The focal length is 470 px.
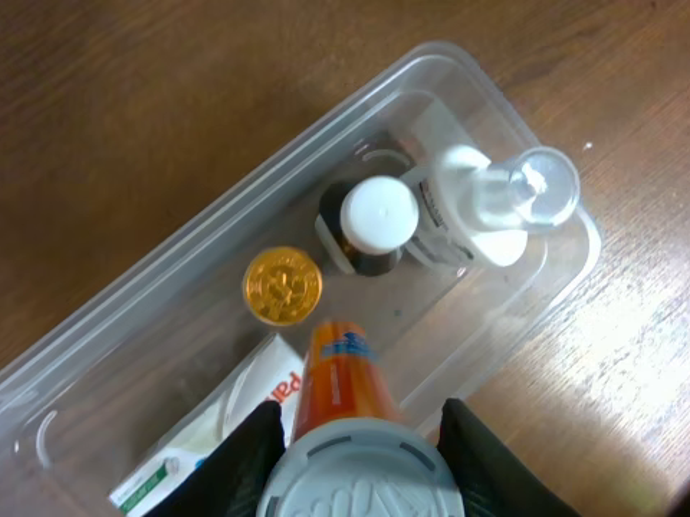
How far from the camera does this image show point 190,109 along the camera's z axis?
293mm

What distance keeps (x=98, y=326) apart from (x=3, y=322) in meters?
0.115

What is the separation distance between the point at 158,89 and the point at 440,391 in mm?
262

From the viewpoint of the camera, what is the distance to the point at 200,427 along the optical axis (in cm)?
25.4

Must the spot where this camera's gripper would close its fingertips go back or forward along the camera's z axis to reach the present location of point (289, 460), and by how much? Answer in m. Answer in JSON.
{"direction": "back", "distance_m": 0.022}

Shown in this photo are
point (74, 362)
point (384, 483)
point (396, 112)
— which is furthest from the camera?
point (74, 362)

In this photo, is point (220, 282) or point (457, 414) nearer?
point (457, 414)

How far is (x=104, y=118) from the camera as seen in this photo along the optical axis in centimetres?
28.7

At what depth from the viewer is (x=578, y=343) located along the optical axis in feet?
1.054

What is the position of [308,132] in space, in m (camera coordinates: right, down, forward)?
(-0.015, -0.054, 0.201)

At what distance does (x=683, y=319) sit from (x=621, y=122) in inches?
6.03

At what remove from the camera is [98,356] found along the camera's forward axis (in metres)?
0.281

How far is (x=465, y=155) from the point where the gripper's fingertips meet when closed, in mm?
146

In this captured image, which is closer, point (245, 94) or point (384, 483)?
point (384, 483)

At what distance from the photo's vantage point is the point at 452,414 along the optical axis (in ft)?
0.276

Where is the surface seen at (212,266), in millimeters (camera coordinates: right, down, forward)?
(-81, 5, 290)

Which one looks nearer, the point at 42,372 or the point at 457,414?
the point at 457,414

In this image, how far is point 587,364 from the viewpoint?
0.322 metres

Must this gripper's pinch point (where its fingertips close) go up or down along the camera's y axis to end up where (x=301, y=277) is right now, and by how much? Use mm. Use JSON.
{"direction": "up", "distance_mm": 24}

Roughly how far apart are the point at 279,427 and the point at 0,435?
26.6cm

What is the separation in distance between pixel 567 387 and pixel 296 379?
19.3 cm

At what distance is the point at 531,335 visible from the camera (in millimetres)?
318

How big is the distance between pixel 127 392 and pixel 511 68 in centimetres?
32.7

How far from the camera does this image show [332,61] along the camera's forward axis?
0.305 metres

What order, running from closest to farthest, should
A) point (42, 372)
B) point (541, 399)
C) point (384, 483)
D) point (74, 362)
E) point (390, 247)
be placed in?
point (384, 483) → point (390, 247) → point (42, 372) → point (74, 362) → point (541, 399)

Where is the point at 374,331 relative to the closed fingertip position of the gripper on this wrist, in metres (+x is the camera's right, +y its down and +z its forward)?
(0.016, 0.013, 0.207)

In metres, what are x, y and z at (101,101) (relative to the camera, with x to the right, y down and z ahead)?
(-0.147, -0.095, 0.287)
